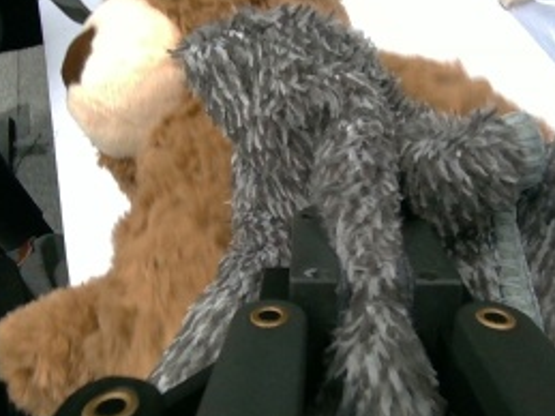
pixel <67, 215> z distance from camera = 11.1 inches
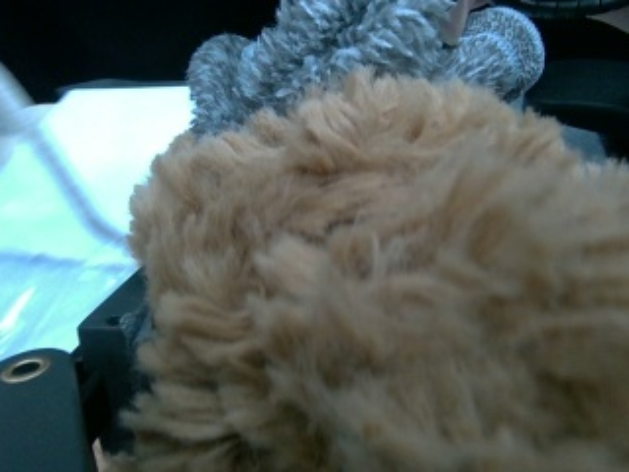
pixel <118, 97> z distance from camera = 19.9 inches
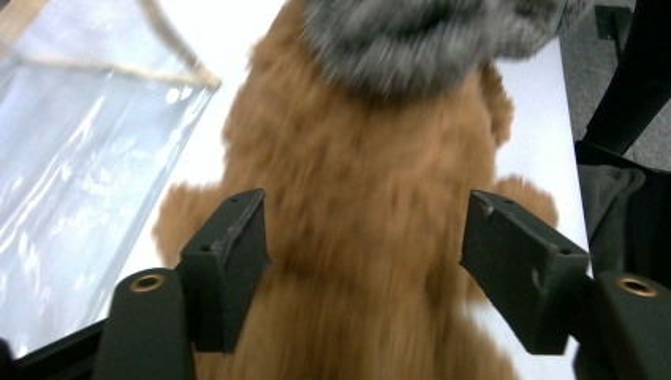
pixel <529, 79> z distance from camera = 10.7 inches
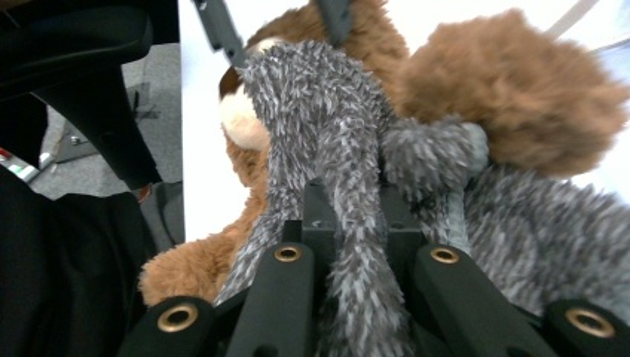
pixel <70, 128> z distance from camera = 51.1 inches
